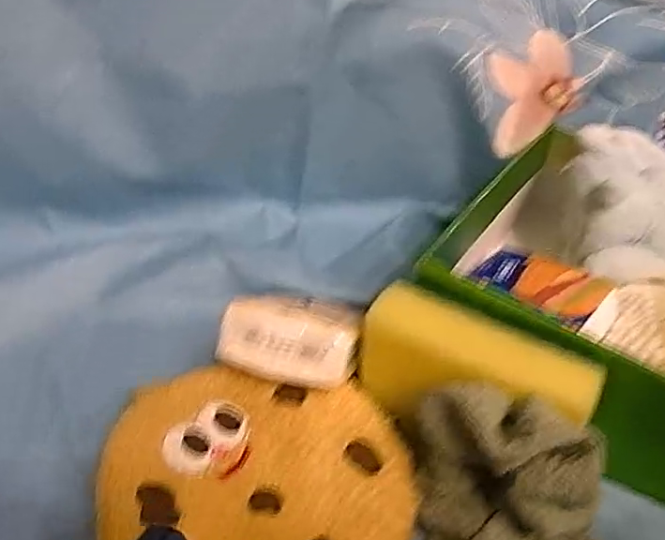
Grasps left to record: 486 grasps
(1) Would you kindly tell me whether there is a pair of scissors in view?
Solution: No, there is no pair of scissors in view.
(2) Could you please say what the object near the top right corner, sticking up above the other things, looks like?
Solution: It looks like a pink artificial flower with thin white strands around it.
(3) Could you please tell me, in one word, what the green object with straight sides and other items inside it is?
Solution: Box
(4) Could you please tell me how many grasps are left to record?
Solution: There are 486 grasps left to record.
(5) Tell me if the cookie plush at (255, 495) is nearer to the camera than 500 mm.
Solution: yes
